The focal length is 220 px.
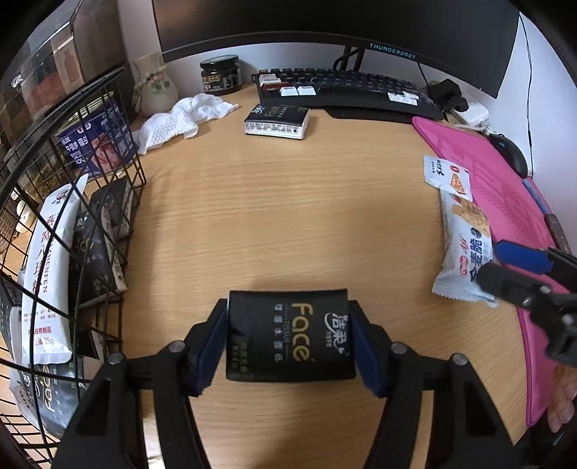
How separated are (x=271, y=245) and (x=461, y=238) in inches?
5.63

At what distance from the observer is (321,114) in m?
0.238

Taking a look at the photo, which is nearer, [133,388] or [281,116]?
[133,388]

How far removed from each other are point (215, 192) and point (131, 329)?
0.388ft

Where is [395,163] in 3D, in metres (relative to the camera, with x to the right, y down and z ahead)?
(0.108, -0.079, 0.190)

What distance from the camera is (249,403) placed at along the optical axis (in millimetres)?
92

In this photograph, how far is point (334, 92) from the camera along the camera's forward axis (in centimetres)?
23.5

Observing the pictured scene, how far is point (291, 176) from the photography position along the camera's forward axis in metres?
0.175

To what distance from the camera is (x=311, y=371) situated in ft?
0.286

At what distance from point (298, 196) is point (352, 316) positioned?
98mm

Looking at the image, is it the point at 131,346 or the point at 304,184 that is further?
the point at 304,184

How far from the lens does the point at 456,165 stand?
187 mm

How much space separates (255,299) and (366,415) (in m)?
0.089

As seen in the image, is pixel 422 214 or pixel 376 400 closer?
pixel 376 400

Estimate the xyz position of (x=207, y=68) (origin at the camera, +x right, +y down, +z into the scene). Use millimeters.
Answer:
(-119, -264, 241)

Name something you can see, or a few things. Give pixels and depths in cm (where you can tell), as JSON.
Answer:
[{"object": "wire basket", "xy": [72, 202]}, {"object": "worktop", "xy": [289, 217], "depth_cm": 15.3}, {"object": "black tissue pack", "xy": [290, 336], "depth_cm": 9.4}]

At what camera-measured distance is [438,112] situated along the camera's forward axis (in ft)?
0.826

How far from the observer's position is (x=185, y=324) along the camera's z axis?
11.3 centimetres
